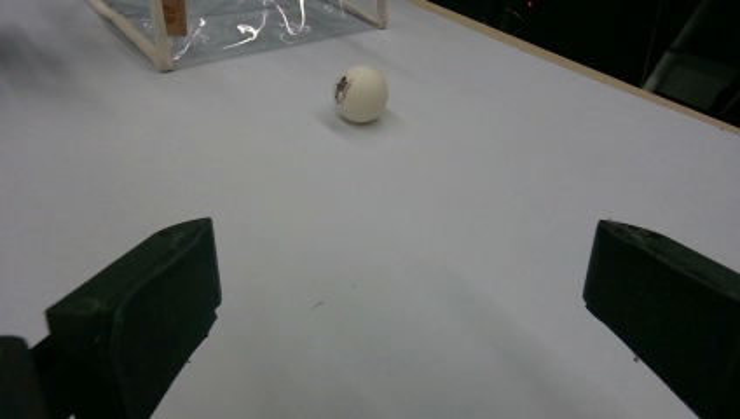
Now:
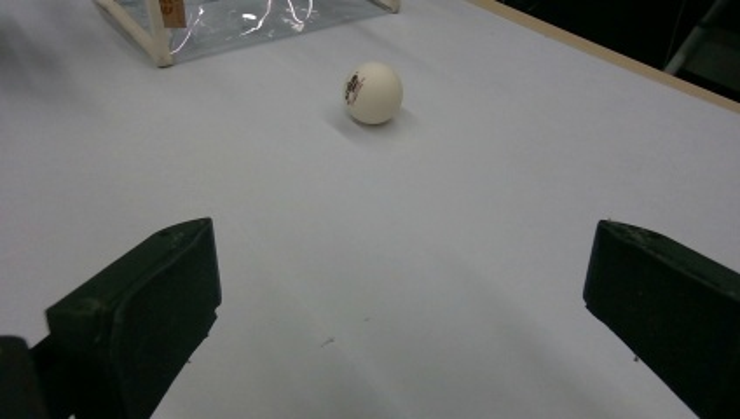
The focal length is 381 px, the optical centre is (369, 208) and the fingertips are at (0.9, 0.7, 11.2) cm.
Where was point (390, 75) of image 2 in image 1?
[376, 77]
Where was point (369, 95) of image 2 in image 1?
[356, 94]
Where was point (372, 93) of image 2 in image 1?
[359, 92]
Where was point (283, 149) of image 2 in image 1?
[277, 143]
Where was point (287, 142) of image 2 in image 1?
[280, 137]
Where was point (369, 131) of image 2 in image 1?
[357, 130]
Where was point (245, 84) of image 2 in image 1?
[241, 87]
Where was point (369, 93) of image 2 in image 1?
[356, 92]
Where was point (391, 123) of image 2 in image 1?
[378, 122]
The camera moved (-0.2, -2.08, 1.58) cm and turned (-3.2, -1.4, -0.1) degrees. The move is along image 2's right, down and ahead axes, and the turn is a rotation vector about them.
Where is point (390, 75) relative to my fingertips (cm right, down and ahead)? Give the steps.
In image 1: (376, 77)
Lens distortion: small
With the camera's turn undone = (376, 77) rotated by (3.2, 1.4, 0.1) degrees = (386, 53)
Parallax in y = 53 − 75 = -22 px
Pixels from centre = 53 − 208 = -155 px
Depth = (focal length × move down − pixels from centre × move ahead) ÷ parallax = (381 × (-2.08) − (-155) × 1.58) ÷ (-22) = (-792.48 − (-244.9)) ÷ (-22) = -547.58 ÷ (-22) = 24.9 cm
Right of the camera = (x − centre x) × depth ÷ focal length = (390 − 369) × 24.9 ÷ 381 = 1.4 cm
Down from the camera = (y − centre y) × depth ÷ focal length = (75 − 208) × 24.9 ÷ 381 = -8.7 cm
Offset = (right, down, depth) − fingertips = (1.4, -8.7, 24.9) − (0.9, 0.7, 11.2) = (0.5, -9.4, 13.7) cm
Between the fingers? no
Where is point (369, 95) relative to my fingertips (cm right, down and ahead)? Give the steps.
In image 1: (356, 94)
Lens distortion: small
With the camera's turn undone = (356, 94) rotated by (3.2, 1.4, 0.1) degrees = (365, 70)
Parallax in y = 70 − 95 = -25 px
Pixels from centre = 70 − 208 = -138 px
Depth = (focal length × move down − pixels from centre × move ahead) ÷ parallax = (381 × (-2.08) − (-138) × 1.58) ÷ (-25) = (-792.48 − (-218.04)) ÷ (-25) = -574.44 ÷ (-25) = 23.0 cm
Right of the camera = (x − centre x) × depth ÷ focal length = (369 − 369) × 23.0 ÷ 381 = 0.0 cm
Down from the camera = (y − centre y) × depth ÷ focal length = (95 − 208) × 23.0 ÷ 381 = -6.8 cm
Offset = (right, down, depth) − fingertips = (0.0, -6.8, 23.0) − (0.9, 0.7, 11.2) = (-0.9, -7.5, 11.8) cm
Between the fingers? no
